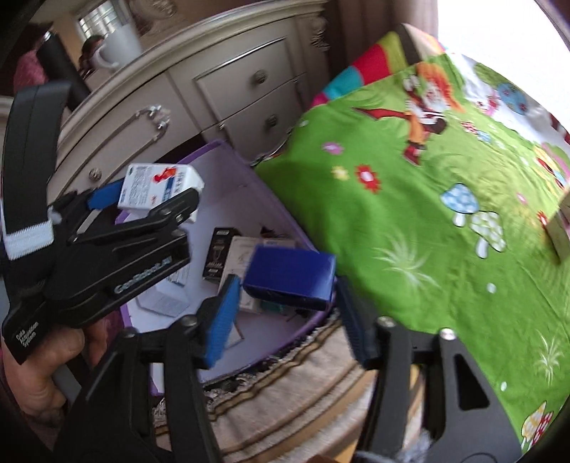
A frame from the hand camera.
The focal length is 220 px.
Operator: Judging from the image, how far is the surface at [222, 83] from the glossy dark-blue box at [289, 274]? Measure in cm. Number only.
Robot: 37.1
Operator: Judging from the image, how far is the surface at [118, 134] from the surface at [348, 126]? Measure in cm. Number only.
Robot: 38.5
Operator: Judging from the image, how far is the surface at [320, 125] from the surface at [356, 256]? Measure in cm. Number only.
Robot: 16.0
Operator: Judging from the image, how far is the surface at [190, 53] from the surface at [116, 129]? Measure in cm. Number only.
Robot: 18.5
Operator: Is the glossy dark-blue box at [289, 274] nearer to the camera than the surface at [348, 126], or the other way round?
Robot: glossy dark-blue box at [289, 274]
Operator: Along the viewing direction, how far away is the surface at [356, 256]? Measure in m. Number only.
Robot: 0.182
